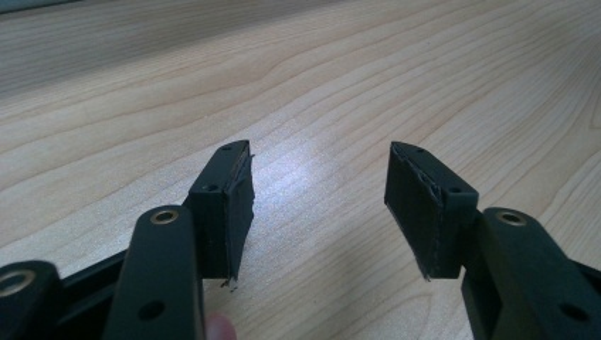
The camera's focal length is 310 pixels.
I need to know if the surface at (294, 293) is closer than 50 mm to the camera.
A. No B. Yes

A

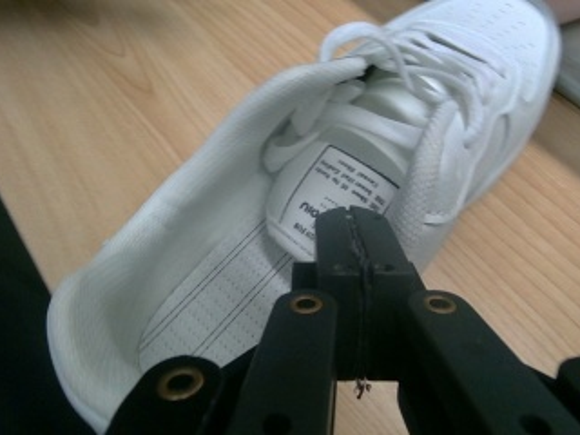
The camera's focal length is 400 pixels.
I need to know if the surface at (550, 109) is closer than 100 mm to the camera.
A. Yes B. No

B

